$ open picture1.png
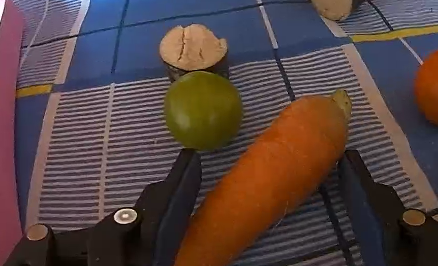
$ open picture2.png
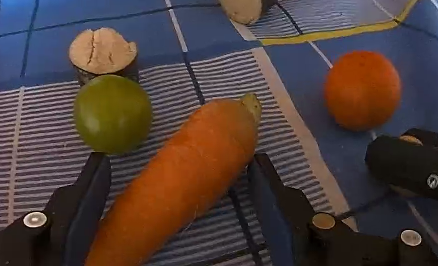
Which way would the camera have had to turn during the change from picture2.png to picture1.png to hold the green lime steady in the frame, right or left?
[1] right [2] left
1
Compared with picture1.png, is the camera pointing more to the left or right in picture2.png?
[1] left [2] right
2
